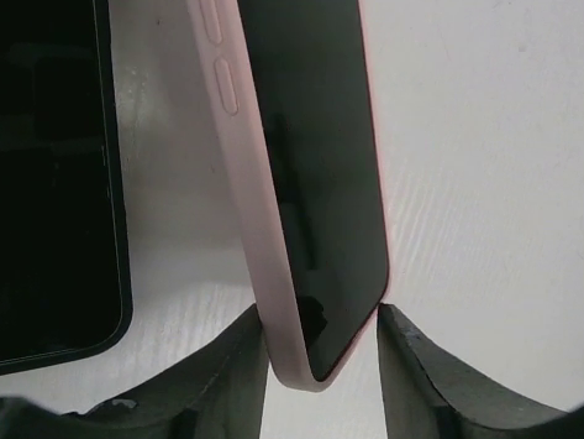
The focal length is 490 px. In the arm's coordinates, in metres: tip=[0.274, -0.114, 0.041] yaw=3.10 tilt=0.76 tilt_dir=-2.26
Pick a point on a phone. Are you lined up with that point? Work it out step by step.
Phone: at (274, 17)
Spot straight below the gripper: (323, 313)
Gap right in the image ≈ -0.021 m
Gap up in the image ≈ 0.078 m
Image right, in the arm's axes = (cos(yaw), sin(yaw)) = (cos(3.10), sin(3.10)) = (-0.999, 0.042)
Image up, in the arm's axes = (-sin(yaw), cos(yaw)) = (-0.042, -0.999)
Move = gap right × image right + gap up × image up = -0.021 × (-0.999, 0.042) + 0.078 × (-0.042, -0.999) = (0.018, -0.079) m
Goal = tip + move = (0.274, -0.114) + (0.018, -0.079) = (0.292, -0.193) m
Length of the move = √(0.018² + (-0.079)²) = 0.081 m
Lined up (within 0.02 m)? 0.081 ≥ 0.02, so no
